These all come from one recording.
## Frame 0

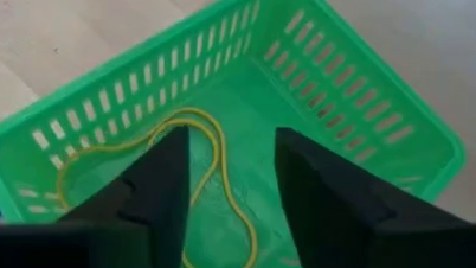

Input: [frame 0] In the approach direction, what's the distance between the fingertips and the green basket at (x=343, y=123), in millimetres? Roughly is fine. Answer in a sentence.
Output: I'd say 80 millimetres.
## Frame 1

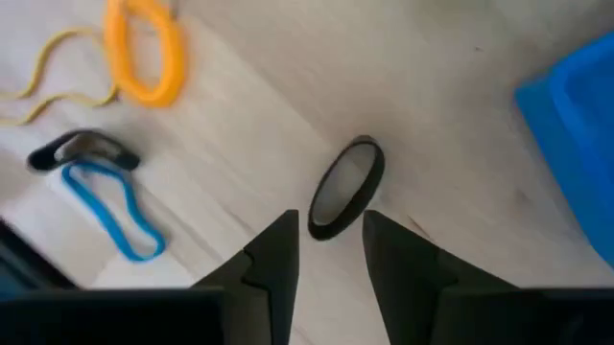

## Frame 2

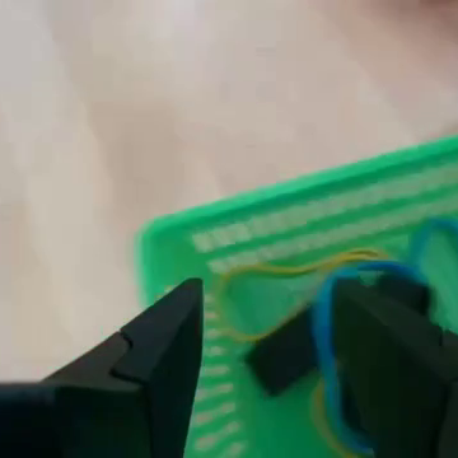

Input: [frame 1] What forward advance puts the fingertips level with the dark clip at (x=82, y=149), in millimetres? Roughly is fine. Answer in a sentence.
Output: It's 70 millimetres.
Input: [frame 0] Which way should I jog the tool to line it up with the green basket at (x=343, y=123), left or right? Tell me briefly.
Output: My answer: right.
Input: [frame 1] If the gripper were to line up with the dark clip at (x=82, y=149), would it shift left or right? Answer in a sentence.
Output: For the dark clip at (x=82, y=149), it's left.
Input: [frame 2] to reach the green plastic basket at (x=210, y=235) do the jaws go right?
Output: Nope
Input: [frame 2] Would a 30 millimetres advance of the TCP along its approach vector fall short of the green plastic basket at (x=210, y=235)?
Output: Yep
